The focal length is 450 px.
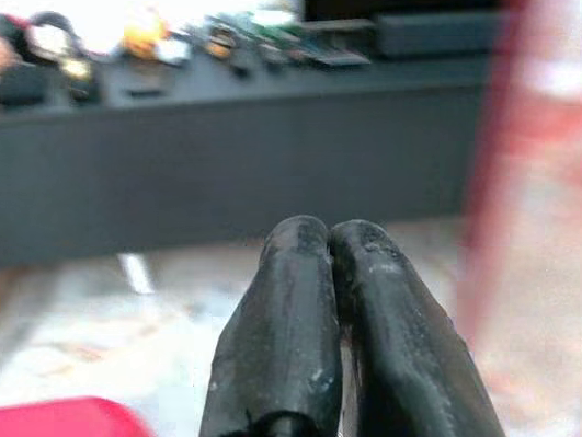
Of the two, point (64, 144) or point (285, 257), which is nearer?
point (285, 257)

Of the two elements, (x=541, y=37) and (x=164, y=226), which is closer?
(x=541, y=37)

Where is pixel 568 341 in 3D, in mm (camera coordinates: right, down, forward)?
(206, 91, 322)

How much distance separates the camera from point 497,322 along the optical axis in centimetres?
29.3

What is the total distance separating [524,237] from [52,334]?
113.0 centimetres

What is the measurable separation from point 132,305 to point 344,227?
1169 millimetres

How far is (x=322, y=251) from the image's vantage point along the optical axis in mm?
77

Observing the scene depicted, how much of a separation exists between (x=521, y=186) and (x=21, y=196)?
36.38 inches

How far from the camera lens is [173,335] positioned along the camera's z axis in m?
1.07

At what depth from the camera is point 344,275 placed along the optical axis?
0.246 ft

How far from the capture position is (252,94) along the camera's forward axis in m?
0.84

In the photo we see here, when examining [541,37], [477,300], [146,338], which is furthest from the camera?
[146,338]

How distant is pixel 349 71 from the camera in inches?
36.35

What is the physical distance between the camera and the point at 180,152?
0.87 m

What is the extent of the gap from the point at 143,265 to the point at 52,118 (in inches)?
17.46

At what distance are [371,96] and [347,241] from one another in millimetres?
814

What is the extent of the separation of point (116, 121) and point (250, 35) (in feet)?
1.44

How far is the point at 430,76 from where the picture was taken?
2.912 ft

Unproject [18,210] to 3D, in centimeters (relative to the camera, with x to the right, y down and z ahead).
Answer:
(-55.0, -1.6, 89.4)

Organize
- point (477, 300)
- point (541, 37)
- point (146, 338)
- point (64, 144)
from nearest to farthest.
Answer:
point (541, 37) < point (477, 300) < point (64, 144) < point (146, 338)

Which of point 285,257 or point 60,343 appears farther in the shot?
point 60,343

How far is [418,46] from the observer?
3.142 feet

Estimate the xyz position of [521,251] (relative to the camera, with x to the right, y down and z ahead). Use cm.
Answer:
(13.8, 2.0, 26.0)
